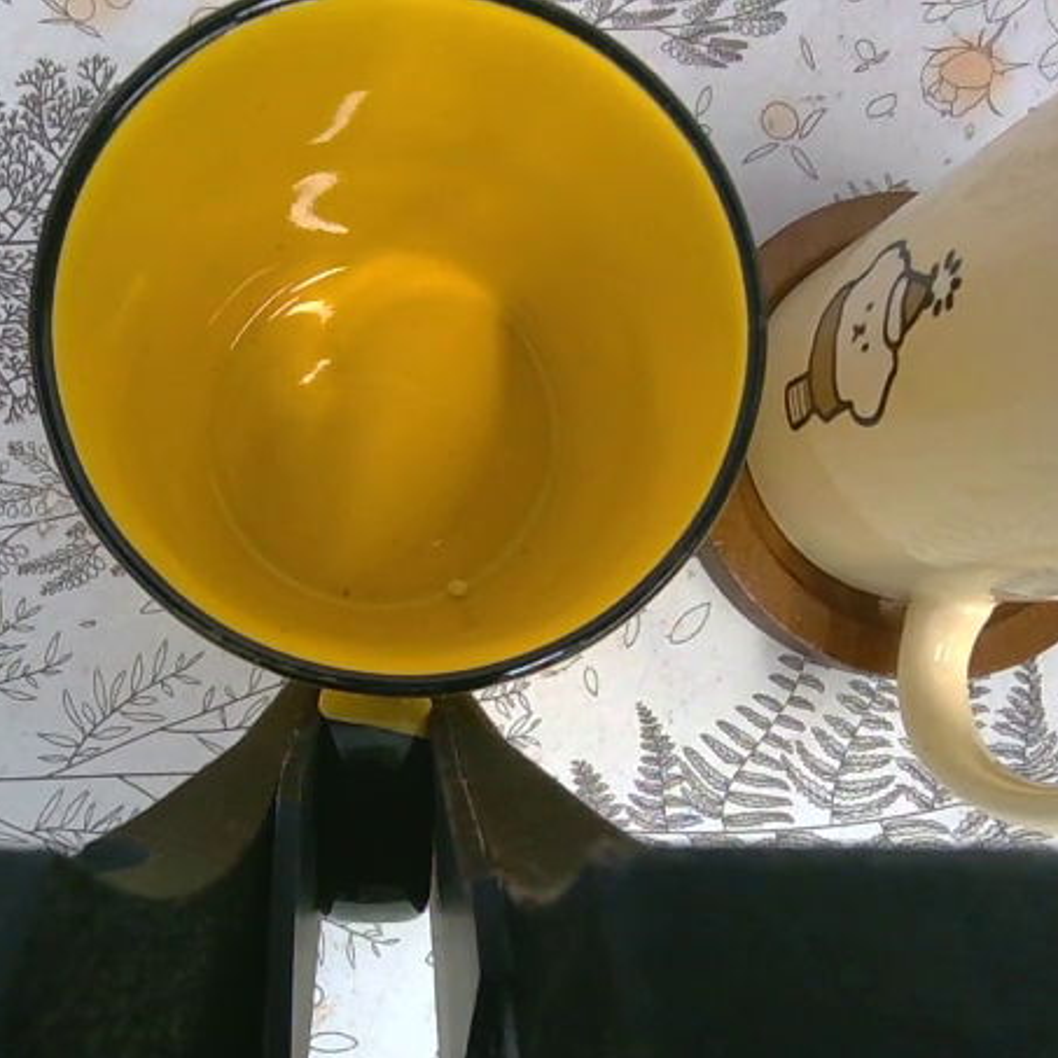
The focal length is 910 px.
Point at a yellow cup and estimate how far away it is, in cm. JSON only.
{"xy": [400, 307], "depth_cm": 15.7}
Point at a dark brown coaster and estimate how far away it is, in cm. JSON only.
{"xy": [825, 617], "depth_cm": 19.7}
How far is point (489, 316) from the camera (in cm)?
15.7
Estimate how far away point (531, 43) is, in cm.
11.3
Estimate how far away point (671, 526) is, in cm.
11.2
